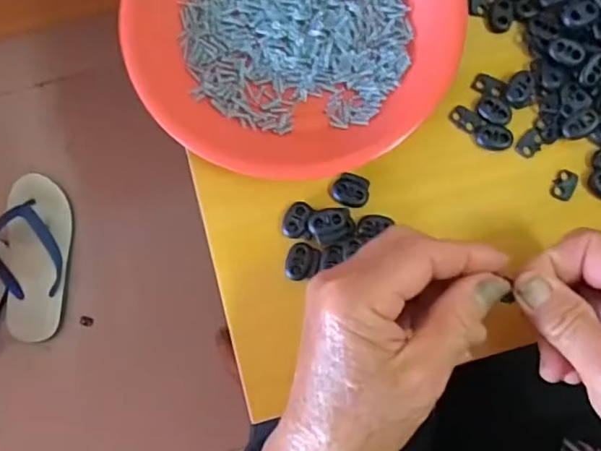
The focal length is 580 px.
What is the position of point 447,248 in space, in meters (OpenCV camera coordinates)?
(0.067, 0.011, 0.258)

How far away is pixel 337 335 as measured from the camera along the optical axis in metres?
0.241

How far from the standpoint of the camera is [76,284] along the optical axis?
834 millimetres

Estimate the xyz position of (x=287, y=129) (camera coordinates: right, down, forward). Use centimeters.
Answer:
(-0.7, -5.7, 34.5)

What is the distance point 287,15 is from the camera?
35.0 centimetres

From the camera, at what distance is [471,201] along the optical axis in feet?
1.105

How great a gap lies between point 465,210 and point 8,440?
73.7 cm

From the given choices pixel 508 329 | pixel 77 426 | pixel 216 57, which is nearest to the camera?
pixel 508 329

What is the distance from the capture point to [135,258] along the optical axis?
854 millimetres

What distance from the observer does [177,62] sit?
13.76 inches

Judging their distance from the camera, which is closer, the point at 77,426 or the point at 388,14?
the point at 388,14

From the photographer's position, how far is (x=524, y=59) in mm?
347

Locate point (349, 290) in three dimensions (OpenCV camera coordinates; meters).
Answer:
(0.021, 0.027, 0.241)

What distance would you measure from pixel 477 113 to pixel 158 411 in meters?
0.684

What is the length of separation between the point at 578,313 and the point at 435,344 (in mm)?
65

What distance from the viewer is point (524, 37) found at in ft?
1.140

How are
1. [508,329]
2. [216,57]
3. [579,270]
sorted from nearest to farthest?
[579,270] → [508,329] → [216,57]

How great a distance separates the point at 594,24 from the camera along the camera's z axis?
1.085 feet

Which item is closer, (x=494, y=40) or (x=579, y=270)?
(x=579, y=270)

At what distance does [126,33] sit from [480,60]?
0.690 feet

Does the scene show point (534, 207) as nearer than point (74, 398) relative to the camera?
Yes

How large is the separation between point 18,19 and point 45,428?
1.911 ft

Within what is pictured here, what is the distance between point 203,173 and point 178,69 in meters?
0.065
